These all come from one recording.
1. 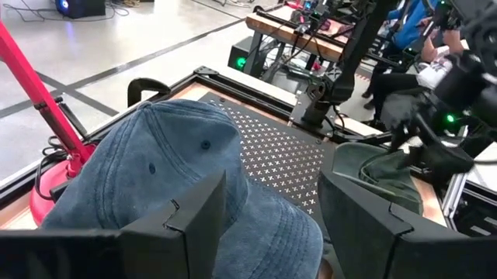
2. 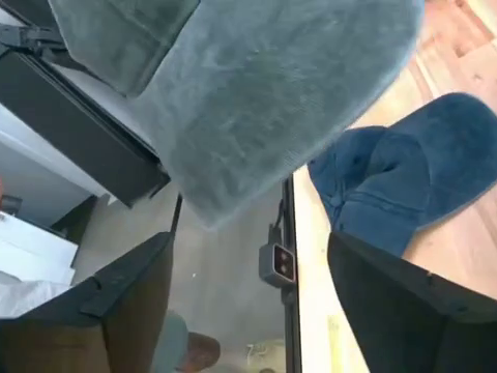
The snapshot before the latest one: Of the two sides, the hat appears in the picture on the left.
